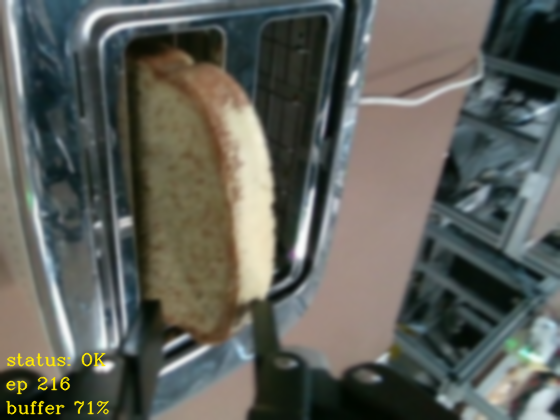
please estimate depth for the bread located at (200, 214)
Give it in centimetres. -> 15.7
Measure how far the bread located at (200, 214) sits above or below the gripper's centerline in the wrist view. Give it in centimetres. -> up by 4.0
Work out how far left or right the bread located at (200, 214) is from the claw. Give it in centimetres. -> left by 0.2
